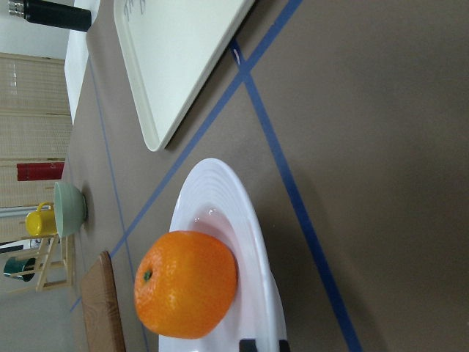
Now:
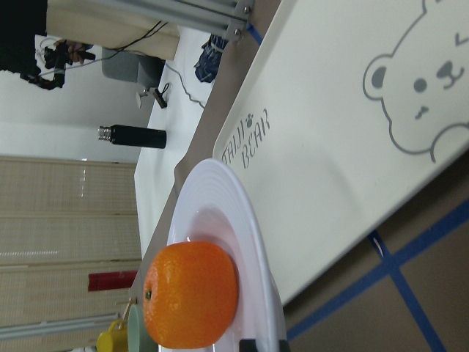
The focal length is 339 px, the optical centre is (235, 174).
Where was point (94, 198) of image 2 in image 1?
[25, 95]
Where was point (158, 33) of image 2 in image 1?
out of view
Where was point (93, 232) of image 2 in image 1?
[26, 130]
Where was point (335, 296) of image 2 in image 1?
[206, 118]
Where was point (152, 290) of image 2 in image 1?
moved
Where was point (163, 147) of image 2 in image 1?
[87, 29]
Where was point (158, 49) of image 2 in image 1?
out of view
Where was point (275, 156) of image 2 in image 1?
out of view
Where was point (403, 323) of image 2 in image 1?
[250, 123]
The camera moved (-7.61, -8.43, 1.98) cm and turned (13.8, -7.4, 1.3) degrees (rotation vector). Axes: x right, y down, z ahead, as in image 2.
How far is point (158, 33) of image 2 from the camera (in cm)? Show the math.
Same point in image 1: out of view, so can't triangulate
Depth ≈ 112.1 cm
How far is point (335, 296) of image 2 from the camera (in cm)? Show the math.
Same point in image 1: (206, 118)
Lens distortion: small
Corrected for the turn = (206, 118) rotated by (-13.8, 7.4, -1.3) degrees = (250, 201)
Disparity in y = 201 − 296 = -95 px
Pixels from centre = 201 − 174 = 27 px
Depth = (focal length × move down − pixels from centre × move ahead) ÷ disparity = (339 × (-8.43) − 27 × 1.98) ÷ (-95) = (-2857.77 − 53.46) ÷ (-95) = -2911.23 ÷ (-95) = 30.6 cm
